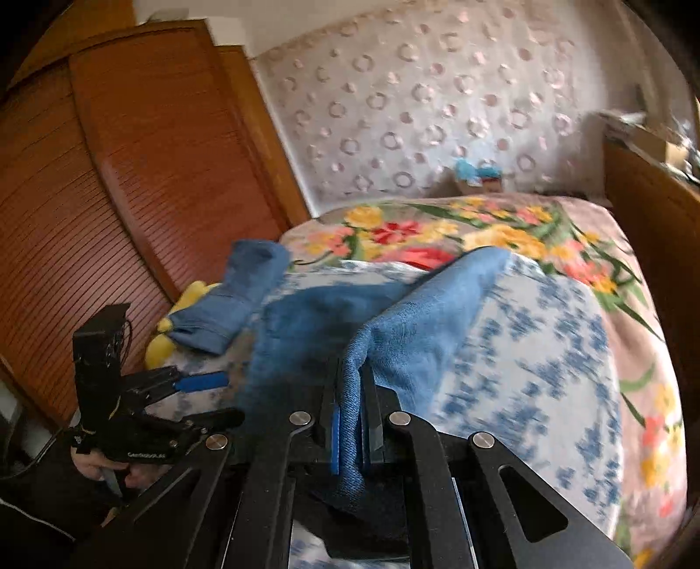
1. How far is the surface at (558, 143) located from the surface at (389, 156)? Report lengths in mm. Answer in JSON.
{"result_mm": 1245}
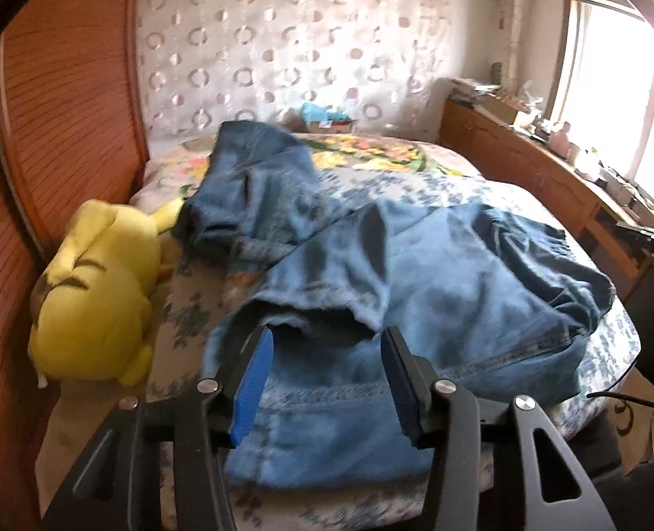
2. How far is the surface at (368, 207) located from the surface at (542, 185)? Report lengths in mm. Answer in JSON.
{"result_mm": 1549}
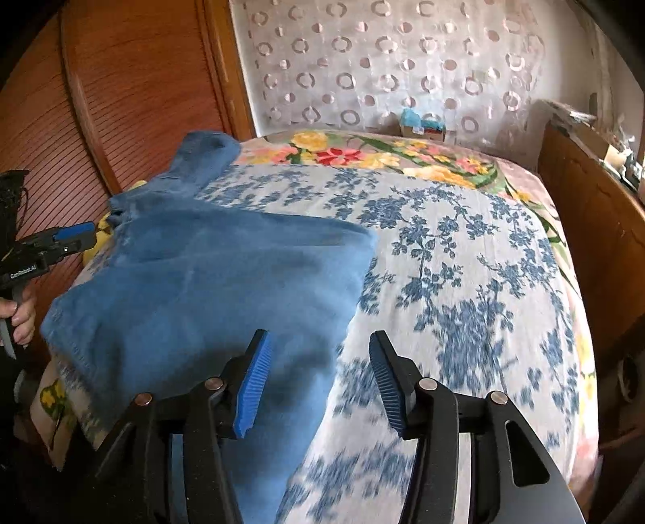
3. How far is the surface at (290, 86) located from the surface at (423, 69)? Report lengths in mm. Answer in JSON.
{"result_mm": 1041}
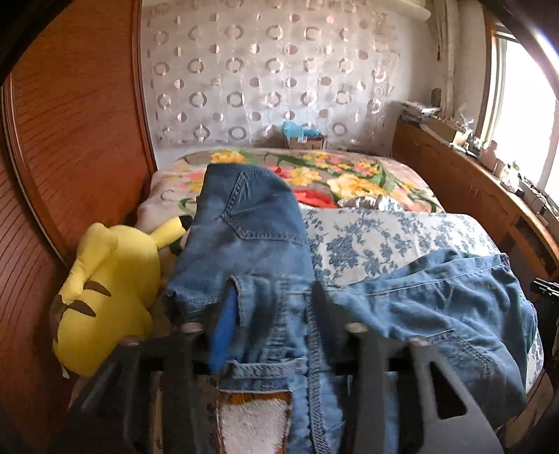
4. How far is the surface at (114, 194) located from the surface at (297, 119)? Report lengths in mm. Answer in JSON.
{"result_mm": 1532}
